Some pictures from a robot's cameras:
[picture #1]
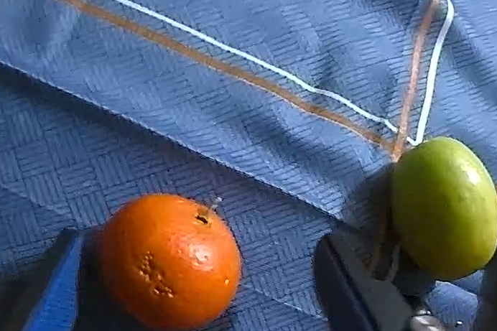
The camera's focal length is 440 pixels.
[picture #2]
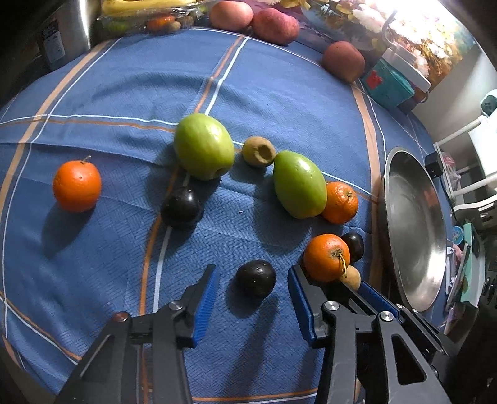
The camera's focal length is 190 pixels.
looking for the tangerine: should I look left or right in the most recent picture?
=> Right
